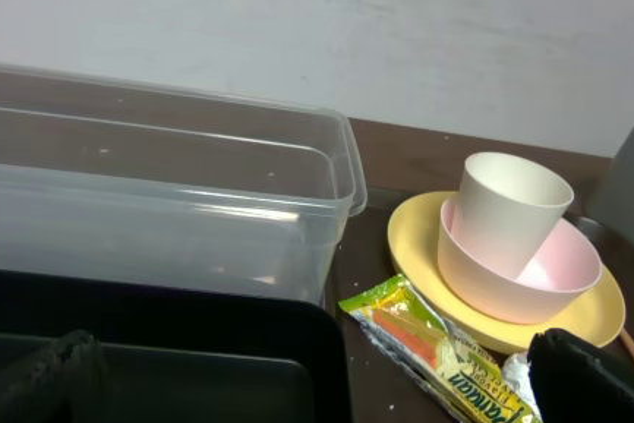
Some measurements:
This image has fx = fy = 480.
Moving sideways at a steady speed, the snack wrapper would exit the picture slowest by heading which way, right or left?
left
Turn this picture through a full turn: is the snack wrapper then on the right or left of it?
right
